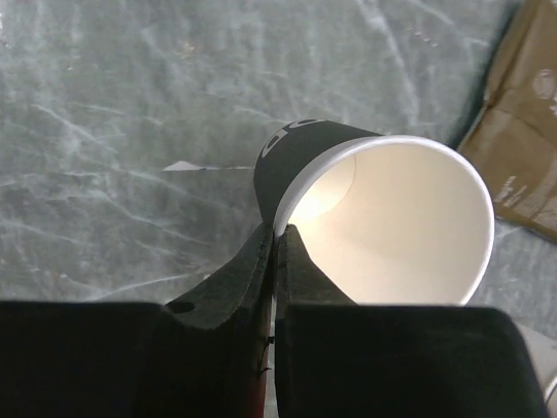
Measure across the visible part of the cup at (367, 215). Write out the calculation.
Physical size ~ 9.4 cm
Endpoints: (257, 196), (492, 238)
Size in pixels = sqrt((492 - 257)**2 + (238 - 196)**2) = 239 px
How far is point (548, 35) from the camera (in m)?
0.351
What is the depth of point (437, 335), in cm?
3.2
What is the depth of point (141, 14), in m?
0.244
